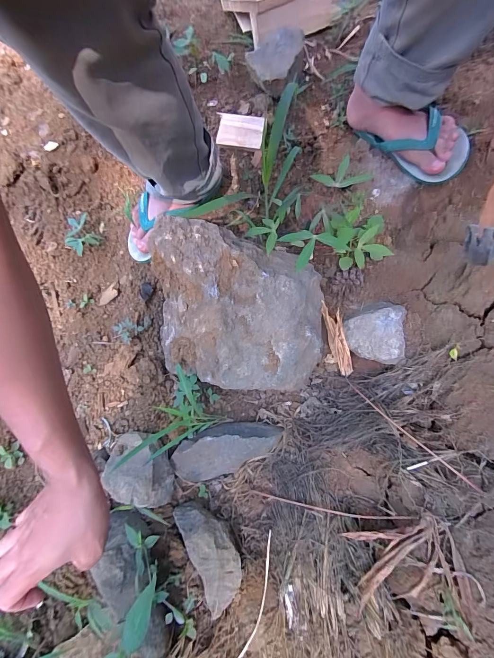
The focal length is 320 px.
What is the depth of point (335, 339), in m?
0.525
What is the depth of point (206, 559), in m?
0.429
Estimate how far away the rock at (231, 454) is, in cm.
50.9
